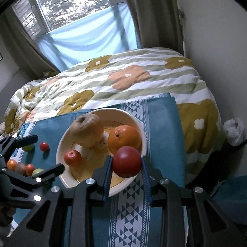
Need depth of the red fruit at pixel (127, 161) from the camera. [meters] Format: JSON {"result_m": 0.101}
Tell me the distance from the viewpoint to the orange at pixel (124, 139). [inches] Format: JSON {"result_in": 7.4}
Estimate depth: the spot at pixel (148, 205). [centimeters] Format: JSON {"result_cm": 15.9}
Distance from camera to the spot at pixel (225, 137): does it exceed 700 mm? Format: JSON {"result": false}
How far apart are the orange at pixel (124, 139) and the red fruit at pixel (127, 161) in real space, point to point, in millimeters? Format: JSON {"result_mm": 88}
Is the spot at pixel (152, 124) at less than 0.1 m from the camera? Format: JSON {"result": false}
